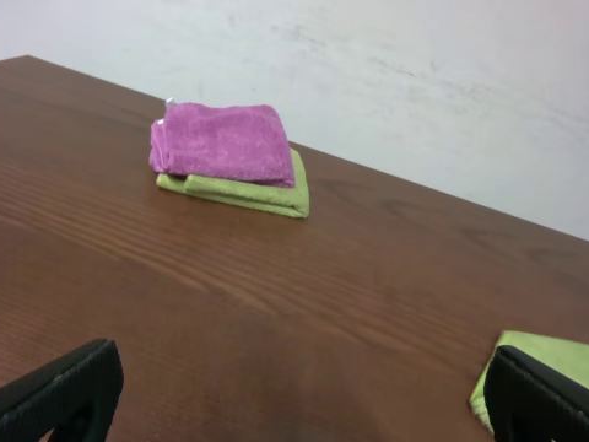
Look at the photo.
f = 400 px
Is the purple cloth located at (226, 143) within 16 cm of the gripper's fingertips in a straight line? nope
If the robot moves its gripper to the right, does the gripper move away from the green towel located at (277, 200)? yep
